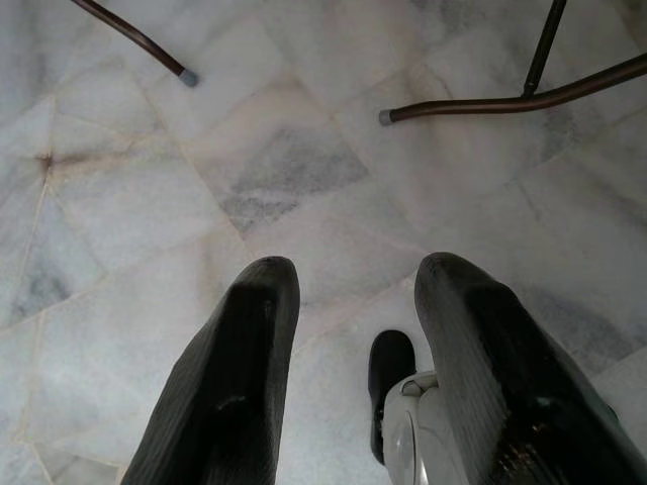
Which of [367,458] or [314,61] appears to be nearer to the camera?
[367,458]

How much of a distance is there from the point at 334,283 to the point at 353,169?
0.212 m

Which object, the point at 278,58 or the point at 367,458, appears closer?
the point at 367,458

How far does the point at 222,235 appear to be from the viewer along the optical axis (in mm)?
737

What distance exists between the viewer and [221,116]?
794 mm

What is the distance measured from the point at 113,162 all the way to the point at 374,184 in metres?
0.502

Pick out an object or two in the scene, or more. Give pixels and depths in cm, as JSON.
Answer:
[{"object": "pale marble floor", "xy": [152, 182], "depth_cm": 77.3}]

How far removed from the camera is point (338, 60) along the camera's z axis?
0.816m

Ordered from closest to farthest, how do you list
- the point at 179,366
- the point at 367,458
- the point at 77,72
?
the point at 179,366 < the point at 367,458 < the point at 77,72

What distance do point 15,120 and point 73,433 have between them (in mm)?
626

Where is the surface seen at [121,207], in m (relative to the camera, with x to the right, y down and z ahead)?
(-0.379, -0.060, 0.766)

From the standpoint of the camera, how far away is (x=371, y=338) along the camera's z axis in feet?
2.224

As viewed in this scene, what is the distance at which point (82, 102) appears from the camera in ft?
2.734

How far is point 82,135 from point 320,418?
70.4 centimetres

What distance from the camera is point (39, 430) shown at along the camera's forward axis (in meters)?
0.691

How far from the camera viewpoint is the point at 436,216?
2.358ft

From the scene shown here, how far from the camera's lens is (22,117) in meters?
0.836

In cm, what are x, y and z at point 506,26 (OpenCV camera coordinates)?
(37.2, -43.4, 82.9)
